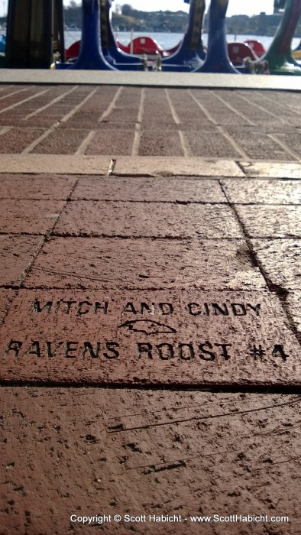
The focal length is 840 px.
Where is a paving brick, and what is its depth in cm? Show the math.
Position in the image: (144, 265)
Edge pixels: (34, 263), (257, 267)
Span in pixels = sqrt((257 - 34)^2 + (267 - 263)^2) = 223 px
Real span: about 20.0 cm
Distance from the camera = focal length * real span / span in pixels = 840 * 20.0 / 223 = 75.3 cm
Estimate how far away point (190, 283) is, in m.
0.73
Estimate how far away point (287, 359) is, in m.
0.64
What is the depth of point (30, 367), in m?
0.63
